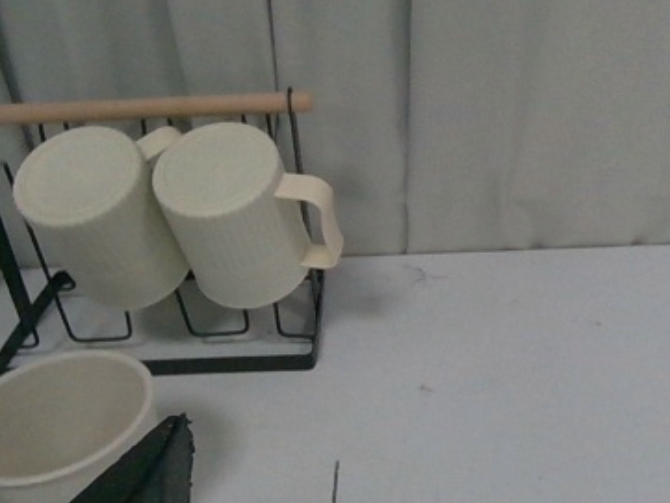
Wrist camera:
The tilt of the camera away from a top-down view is 60°.
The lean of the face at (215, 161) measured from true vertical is 64°.
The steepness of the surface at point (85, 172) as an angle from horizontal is 28°.
